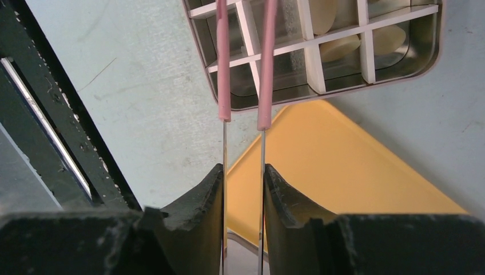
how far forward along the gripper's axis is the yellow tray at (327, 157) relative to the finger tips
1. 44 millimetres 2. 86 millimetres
2. 86 millimetres
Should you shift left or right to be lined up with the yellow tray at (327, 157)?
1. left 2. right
2. right
